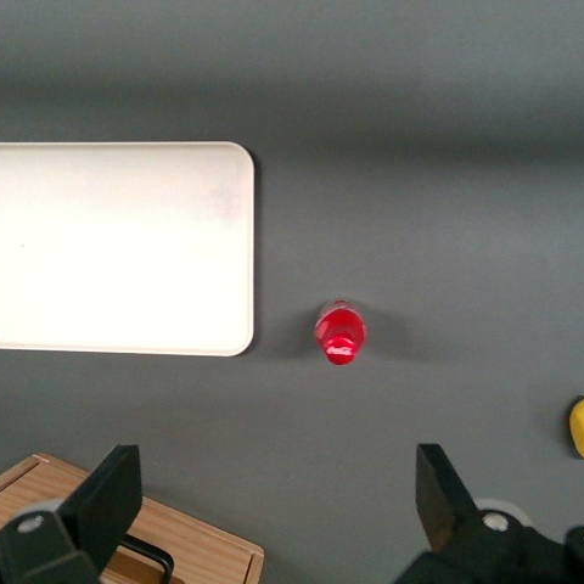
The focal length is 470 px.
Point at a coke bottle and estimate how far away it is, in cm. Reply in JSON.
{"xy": [340, 331], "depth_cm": 43.2}
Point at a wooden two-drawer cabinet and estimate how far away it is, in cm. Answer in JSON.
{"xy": [183, 533], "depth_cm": 59.3}
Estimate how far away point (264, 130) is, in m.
0.57
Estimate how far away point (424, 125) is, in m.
0.56
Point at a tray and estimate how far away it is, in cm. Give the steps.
Pixel: (111, 246)
Edges: (107, 144), (107, 352)
Apparent size = 352 - 144 = 208 px
Physical size ≈ 26.7 cm
Distance = focal length · physical size / apparent size = 470 · 26.7 / 208 = 60.3 cm
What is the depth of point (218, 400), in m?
0.61
